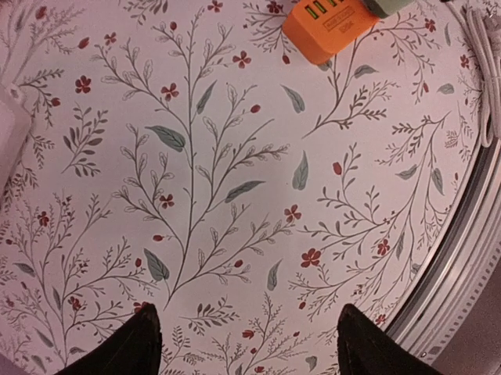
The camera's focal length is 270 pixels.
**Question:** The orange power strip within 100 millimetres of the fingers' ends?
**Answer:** Nope.

